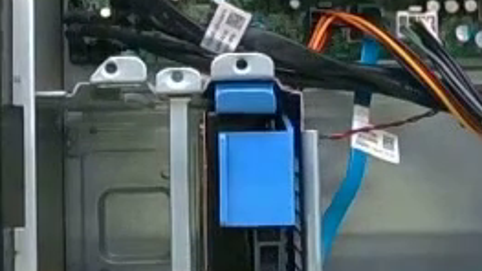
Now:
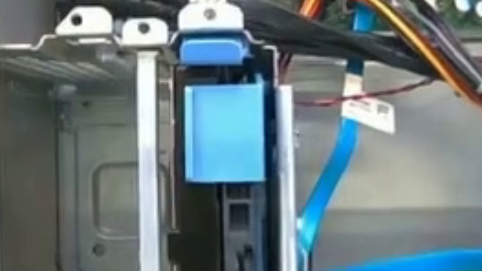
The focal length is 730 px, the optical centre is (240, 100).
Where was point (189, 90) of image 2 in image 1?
[222, 137]
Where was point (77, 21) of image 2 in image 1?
[112, 69]
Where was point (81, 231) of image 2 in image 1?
[88, 257]
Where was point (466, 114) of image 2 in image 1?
[466, 141]
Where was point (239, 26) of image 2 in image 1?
[269, 74]
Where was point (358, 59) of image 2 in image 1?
[366, 92]
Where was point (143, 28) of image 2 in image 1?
[176, 76]
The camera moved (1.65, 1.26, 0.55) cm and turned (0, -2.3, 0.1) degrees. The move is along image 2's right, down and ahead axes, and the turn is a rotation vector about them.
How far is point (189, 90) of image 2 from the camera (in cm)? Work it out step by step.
In image 1: (222, 137)
Lens distortion: small
With the camera's turn undone = (222, 137) rotated by (0, 2.3, -0.1) degrees = (251, 137)
Shift in x = 251 - 189 = 62 px
Pixels from centre = 251 - 240 = 11 px
Depth = (focal length * move right - pixels from centre * move ahead) / shift = (730 * 1.65 - 11 * 0.55) / 62 = (1204.5 - 6.05) / 62 = 1198.45 / 62 = 19.3 cm
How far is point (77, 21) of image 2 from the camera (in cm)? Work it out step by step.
In image 1: (112, 69)
Lens distortion: small
With the camera's turn undone = (112, 69) rotated by (0, 2.3, -0.1) degrees = (142, 69)
Shift in x = 142 - 77 = 65 px
Pixels from centre = 142 - 240 = -98 px
Depth = (focal length * move right - pixels from centre * move ahead) / shift = (730 * 1.65 - (-98) * 0.55) / 65 = (1204.5 - (-53.9)) / 65 = 1258.4 / 65 = 19.4 cm
